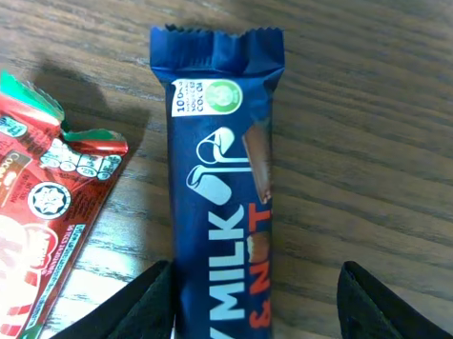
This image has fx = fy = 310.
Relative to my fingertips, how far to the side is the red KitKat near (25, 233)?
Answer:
2.3 in left.
